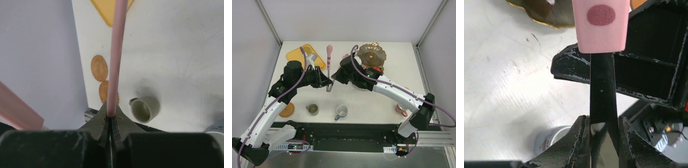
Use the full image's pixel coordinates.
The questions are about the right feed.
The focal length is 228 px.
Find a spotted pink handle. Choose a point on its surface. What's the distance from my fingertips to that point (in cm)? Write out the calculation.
Where the fingertips would meet: pixel (606, 121), depth ≈ 14.9 cm
Spotted pink handle: pixel (600, 7), depth ≈ 8.8 cm
Ahead = object depth - fingertip depth = 8.8 - 14.9 = -6.1 cm
Right of the fingertips ≈ -0.1 cm
Down from the fingertips ≈ -5.1 cm
Total distance = sqrt(ahead^2 + right^2 + down^2) = sqrt((-6.1)^2 + (-0.1)^2 + (-5.1)^2) = 8.0 cm
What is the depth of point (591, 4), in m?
0.09
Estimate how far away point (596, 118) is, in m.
0.12
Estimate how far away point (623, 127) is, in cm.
11.7
